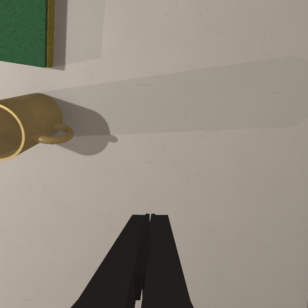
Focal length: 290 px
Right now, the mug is 0.365 m from the gripper tips.
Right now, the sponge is 0.371 m from the gripper tips.
